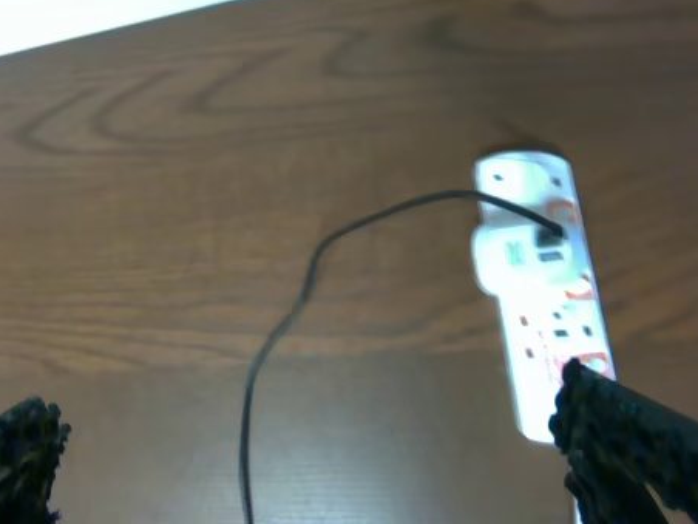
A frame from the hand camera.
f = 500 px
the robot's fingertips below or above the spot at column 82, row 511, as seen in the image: above
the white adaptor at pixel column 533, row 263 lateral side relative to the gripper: right
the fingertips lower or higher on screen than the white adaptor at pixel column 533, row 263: lower
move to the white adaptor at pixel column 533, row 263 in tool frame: right 160 mm, down 77 mm, forward 222 mm
